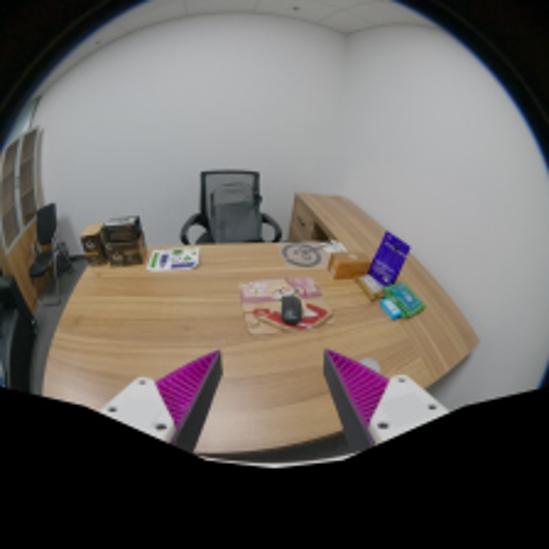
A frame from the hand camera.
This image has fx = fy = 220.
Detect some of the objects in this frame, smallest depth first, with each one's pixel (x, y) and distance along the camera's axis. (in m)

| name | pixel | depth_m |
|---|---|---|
| black computer mouse | [290, 305] | 0.602 |
| brown cardboard box | [118, 253] | 0.622 |
| green packet | [408, 302] | 0.667 |
| brown cardboard box | [344, 265] | 0.732 |
| gray backpack | [236, 216] | 1.326 |
| black office chair | [209, 180] | 1.329 |

